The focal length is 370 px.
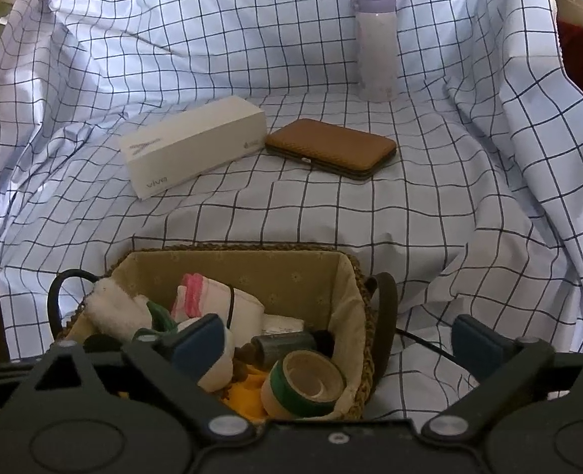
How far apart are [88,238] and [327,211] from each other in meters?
0.266

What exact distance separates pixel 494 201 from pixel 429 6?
388mm

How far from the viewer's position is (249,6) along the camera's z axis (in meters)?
0.541

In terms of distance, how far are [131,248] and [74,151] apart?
0.990 ft

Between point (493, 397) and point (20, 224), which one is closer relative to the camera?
point (493, 397)

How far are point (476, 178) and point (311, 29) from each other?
38.6cm

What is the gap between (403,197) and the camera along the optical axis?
1.140 ft

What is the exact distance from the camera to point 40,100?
47.3cm

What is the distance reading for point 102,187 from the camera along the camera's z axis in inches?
17.55

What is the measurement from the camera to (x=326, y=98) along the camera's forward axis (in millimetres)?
566

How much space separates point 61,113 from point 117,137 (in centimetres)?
14.5

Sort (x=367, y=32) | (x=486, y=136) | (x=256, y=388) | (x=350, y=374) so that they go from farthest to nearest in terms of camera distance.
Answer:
1. (x=367, y=32)
2. (x=486, y=136)
3. (x=256, y=388)
4. (x=350, y=374)

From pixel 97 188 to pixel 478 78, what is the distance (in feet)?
1.770

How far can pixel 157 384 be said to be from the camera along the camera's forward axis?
0.070m

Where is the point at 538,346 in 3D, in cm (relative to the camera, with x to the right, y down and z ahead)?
(5.8, 2.7, 7.3)

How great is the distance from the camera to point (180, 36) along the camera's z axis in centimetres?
56.9

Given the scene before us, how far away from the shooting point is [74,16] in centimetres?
54.2

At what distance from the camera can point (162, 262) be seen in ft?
1.144

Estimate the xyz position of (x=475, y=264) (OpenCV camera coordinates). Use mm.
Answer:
(160, 25, 302)

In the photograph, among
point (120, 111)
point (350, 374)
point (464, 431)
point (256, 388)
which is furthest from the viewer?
point (120, 111)

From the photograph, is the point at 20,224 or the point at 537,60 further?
the point at 20,224

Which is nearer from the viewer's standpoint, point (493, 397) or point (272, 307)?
point (493, 397)

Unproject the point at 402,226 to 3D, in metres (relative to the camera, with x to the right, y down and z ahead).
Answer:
(0.099, -0.009, 0.328)
